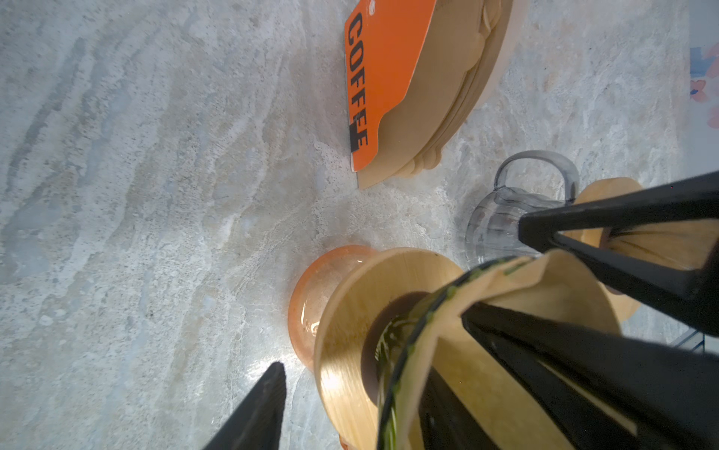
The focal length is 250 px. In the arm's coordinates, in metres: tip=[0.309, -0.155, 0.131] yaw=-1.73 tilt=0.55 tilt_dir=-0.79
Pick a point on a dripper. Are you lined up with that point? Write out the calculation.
Dripper: pixel (347, 307)
Going straight down, the gripper lands at: (335, 348)
Offset right in the image: about 0.006 m
Offset up in the image: about 0.017 m
Image right, in the arm's axes = (cos(yaw), sin(yaw)) = (cos(-1.73), sin(-1.73)) = (-0.159, -0.987)
Image up, in the arm's axes = (-sin(yaw), cos(yaw)) = (0.987, -0.159)
Move = offset right * image right + offset up * image up = 0.006 * (-0.159, -0.987) + 0.017 * (0.987, -0.159) = (0.016, -0.009) m
Target = tip + move = (0.309, -0.155) + (0.016, -0.009) = (0.325, -0.164) m
Length of the move = sqrt(0.016^2 + (-0.009)^2) = 0.018 m
Lined up (within 0.02 m)? 0.018 < 0.02, so yes
